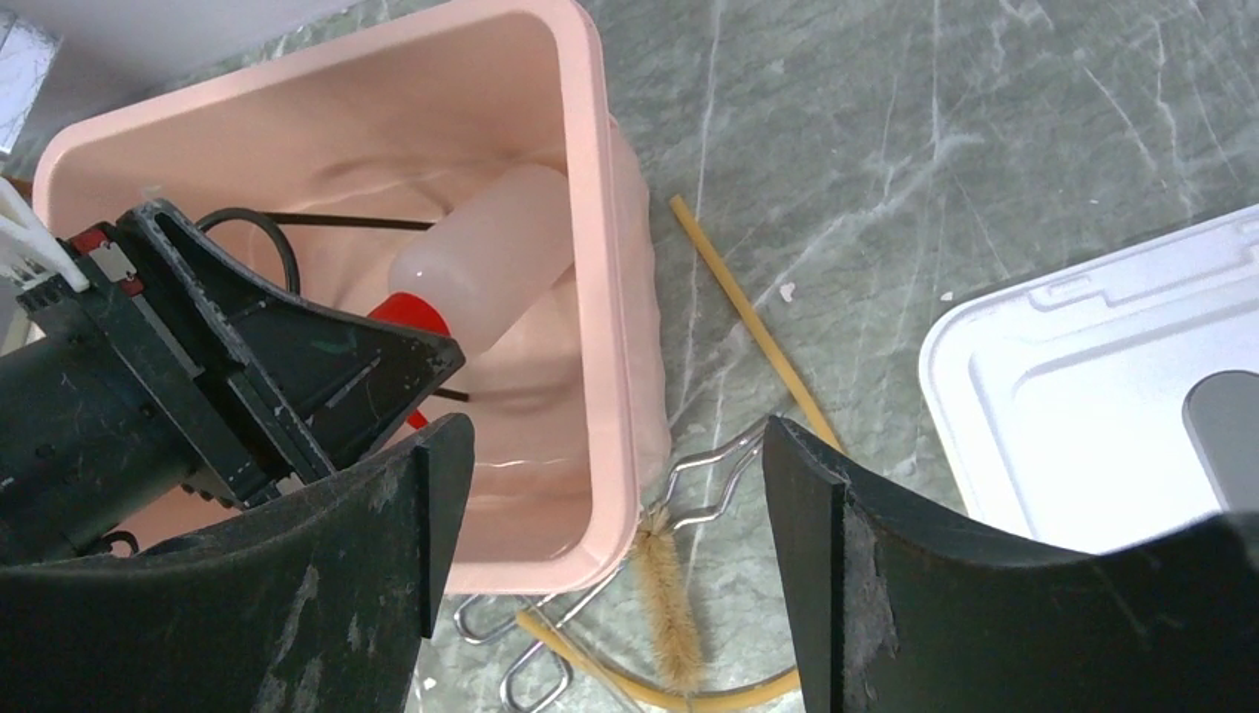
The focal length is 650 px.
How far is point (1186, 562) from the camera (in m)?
0.04
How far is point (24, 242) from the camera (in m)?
0.15
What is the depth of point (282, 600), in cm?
7.3
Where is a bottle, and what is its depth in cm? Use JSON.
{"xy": [474, 271], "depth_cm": 27.8}
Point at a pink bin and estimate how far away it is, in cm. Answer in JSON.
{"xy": [373, 125], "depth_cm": 30.0}
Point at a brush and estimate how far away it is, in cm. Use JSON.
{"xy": [674, 635], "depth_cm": 33.2}
